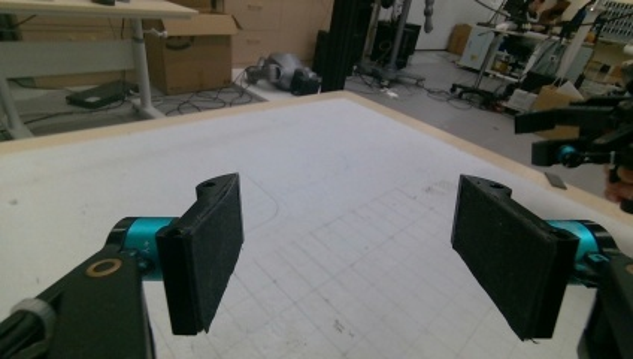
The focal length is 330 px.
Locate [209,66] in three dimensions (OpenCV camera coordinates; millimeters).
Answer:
(-782, -824, 2359)

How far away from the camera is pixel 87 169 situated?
323 mm

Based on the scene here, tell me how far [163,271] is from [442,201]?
1.145 feet

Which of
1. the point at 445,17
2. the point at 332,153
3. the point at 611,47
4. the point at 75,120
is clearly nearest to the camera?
the point at 332,153

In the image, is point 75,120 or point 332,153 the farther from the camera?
point 75,120

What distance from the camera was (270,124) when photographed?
18.83 inches

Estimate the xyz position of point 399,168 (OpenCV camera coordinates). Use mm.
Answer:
(107, -15, 422)

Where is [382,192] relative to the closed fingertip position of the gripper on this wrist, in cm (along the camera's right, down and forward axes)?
(6.5, 0.7, 25.3)

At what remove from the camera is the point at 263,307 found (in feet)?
0.72

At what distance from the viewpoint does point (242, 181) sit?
13.58 inches

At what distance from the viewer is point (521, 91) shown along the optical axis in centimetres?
298.8

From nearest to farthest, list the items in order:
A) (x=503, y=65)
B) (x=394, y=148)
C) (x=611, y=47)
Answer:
(x=394, y=148) < (x=611, y=47) < (x=503, y=65)

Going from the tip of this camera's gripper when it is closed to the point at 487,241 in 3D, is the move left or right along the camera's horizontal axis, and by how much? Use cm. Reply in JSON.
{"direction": "right", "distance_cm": 3.7}

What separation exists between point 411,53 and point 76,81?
351.2 cm

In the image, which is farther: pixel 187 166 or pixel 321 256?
pixel 187 166

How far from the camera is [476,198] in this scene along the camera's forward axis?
0.307 feet

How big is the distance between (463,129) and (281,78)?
1482 millimetres

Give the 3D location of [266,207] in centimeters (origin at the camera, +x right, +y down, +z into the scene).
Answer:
(-4.9, 2.7, 31.3)

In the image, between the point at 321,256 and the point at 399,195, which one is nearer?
the point at 321,256

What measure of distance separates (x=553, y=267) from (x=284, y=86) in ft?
8.49

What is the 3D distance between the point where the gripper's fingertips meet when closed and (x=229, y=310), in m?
0.14

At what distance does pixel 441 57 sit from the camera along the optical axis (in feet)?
16.31

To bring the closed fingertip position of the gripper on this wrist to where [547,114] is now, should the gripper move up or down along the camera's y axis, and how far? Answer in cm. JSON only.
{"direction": "up", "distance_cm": 7.7}

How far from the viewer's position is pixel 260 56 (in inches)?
116.04

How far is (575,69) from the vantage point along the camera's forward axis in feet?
10.15

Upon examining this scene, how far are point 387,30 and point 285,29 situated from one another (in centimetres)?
131.3

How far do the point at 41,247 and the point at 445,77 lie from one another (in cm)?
449.5
